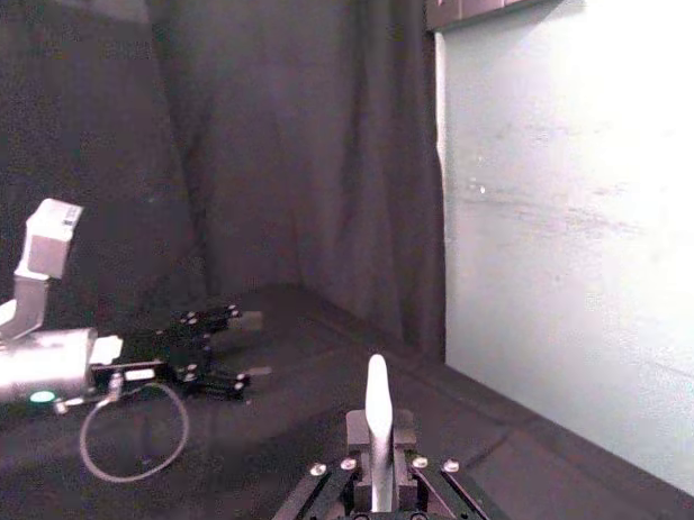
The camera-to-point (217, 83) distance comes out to 76.9 centimetres.
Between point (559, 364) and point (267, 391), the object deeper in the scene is point (559, 364).
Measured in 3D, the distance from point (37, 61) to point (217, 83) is 26.1 centimetres.
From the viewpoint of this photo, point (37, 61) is 65.3 centimetres away.
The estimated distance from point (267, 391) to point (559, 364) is 52.4 centimetres.
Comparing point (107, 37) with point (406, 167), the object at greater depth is point (406, 167).
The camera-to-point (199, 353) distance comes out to 40.1 centimetres.
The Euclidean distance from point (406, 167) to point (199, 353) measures 60.8 centimetres.
